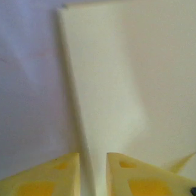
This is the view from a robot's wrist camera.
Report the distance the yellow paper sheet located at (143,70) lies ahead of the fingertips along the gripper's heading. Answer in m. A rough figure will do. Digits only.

0.03

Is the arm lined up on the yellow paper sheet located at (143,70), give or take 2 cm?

No

